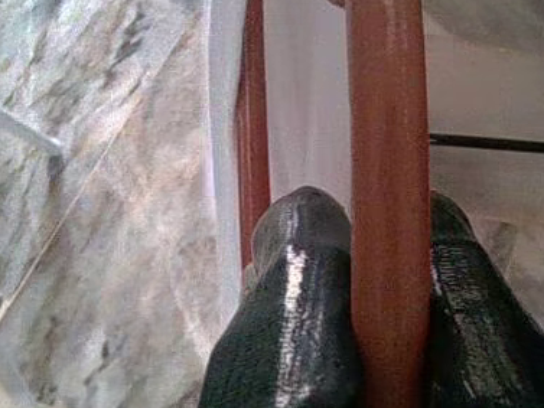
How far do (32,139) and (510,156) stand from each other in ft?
2.191

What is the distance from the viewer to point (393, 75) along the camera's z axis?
2.35 inches

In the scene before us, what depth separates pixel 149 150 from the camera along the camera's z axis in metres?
0.876

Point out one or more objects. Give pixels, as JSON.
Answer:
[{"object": "reddish-brown hanger", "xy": [387, 139]}]

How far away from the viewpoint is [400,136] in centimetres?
5.9

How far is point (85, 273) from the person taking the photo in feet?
2.685

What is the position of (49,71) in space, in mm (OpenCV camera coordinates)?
(-344, -207, 930)

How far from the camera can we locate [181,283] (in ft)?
2.641

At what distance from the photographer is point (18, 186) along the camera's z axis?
86.8cm

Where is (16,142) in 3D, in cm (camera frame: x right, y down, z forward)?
(-37.6, -9.3, 89.1)

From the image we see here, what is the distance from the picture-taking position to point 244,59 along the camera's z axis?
0.531 ft

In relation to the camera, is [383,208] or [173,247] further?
[173,247]

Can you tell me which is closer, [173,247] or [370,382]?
[370,382]

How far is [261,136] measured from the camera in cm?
16.3

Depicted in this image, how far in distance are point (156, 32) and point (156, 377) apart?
0.530 meters

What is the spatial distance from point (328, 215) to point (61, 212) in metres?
0.831
